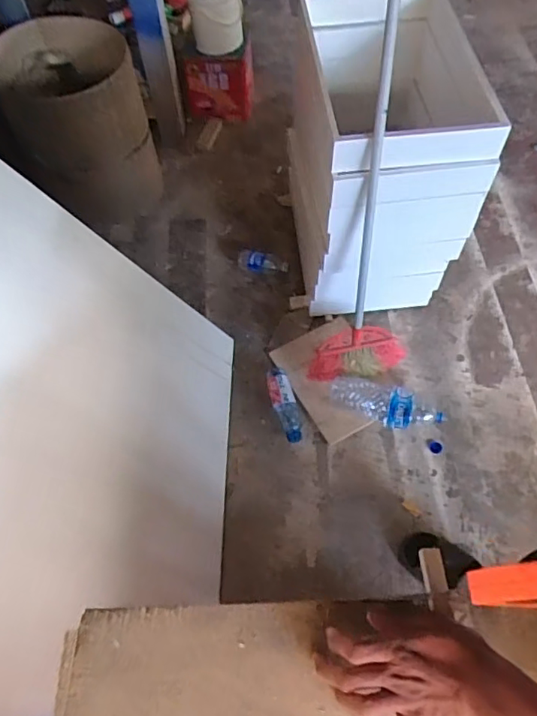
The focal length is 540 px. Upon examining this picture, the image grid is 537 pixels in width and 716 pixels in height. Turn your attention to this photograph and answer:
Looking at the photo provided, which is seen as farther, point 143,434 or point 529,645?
point 143,434

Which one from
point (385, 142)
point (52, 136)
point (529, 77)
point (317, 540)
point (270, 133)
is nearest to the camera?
point (385, 142)

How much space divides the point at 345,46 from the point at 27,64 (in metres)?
0.918

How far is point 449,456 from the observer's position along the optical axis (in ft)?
4.614

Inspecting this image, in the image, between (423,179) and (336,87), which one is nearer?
(423,179)

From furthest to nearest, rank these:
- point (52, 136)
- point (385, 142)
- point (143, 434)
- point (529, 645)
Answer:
1. point (52, 136)
2. point (143, 434)
3. point (385, 142)
4. point (529, 645)

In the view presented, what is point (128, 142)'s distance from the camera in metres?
1.559

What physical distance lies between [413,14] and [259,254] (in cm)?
73.9

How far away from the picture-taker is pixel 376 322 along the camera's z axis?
5.384 ft

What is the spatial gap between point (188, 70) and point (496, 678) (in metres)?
1.947

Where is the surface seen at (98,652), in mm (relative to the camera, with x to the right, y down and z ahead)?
(-166, 289, 524)

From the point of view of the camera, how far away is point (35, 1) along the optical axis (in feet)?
6.454

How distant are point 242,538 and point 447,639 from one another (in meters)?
0.900

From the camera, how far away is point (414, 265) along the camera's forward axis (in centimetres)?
144.3

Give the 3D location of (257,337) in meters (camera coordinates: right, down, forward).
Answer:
(-0.031, -0.061, 1.598)

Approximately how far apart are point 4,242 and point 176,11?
1332 mm

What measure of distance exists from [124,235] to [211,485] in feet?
2.950

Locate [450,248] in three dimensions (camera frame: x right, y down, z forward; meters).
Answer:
(0.467, -0.282, 1.389)

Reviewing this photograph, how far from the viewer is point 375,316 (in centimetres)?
162.7

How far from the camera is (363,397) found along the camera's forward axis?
4.747ft

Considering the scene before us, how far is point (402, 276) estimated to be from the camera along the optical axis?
148.0cm

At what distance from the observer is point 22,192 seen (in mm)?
1028

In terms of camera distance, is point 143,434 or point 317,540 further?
point 317,540
